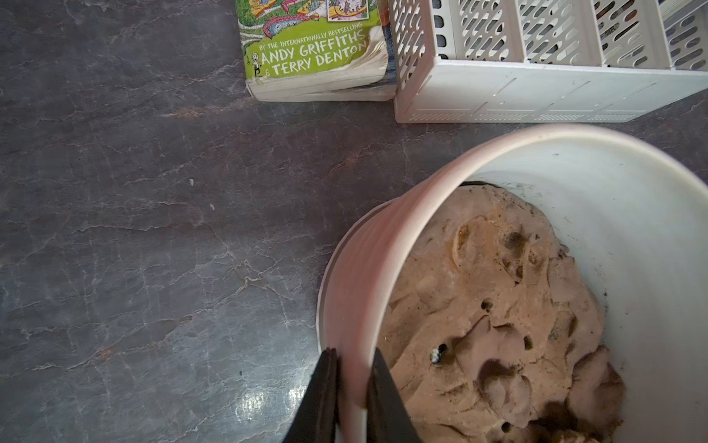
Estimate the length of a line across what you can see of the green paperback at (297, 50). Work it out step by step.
True span ≈ 13.3 cm
Opposite edges: (243, 50), (390, 50)
Span in pixels = 390 - 243 = 147 px
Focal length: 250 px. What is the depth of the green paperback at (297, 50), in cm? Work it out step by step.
Depth = focal length × true span / span in pixels = 250 × 13.3 / 147 = 22.6 cm
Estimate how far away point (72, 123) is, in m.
0.225
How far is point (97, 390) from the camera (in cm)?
20.5
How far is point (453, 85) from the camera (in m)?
0.220
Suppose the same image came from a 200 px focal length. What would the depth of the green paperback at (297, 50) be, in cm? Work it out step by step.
Depth = focal length × true span / span in pixels = 200 × 13.3 / 147 = 18.1 cm
